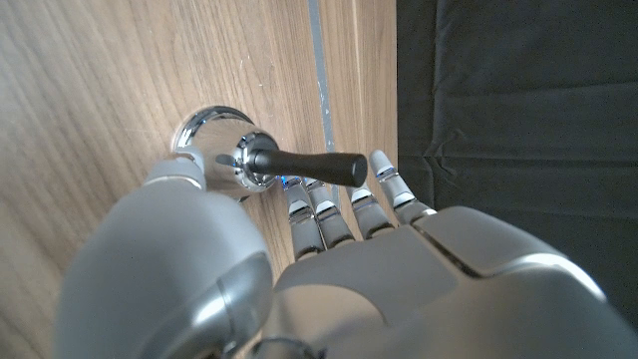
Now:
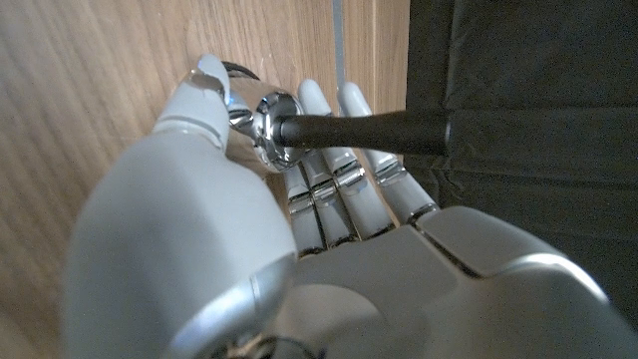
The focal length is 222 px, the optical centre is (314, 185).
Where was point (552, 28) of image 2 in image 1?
[531, 12]
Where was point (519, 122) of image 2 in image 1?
[506, 106]
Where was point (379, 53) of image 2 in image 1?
[362, 48]
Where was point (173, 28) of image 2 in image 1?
[163, 41]
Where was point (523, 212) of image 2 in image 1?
[515, 195]
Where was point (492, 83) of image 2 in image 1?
[478, 69]
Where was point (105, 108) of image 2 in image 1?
[112, 106]
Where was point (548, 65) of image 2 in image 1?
[530, 48]
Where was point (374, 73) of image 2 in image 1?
[357, 67]
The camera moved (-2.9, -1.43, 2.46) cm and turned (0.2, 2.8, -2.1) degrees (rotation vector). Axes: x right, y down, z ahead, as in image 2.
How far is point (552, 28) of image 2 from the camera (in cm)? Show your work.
Match in image 1: (531, 12)
Lens distortion: small, but non-square pixels can throw off triangulation
Depth by eye ~ 31.3 cm
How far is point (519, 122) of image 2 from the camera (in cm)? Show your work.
Match in image 1: (506, 106)
Lens distortion: small
Corrected for the turn = (506, 106) rotated by (-0.2, -2.8, 2.1) degrees = (490, 117)
Parallax in x = 490 - 519 = -29 px
Pixels from centre = 490 - 314 = 176 px
Depth = (focal length * move right - pixels from centre * move ahead) / parallax = (222 * (-2.9) - 176 * 2.46) / (-29) = (-643.8 - 432.96) / (-29) = -1076.76 / (-29) = 37.1 cm
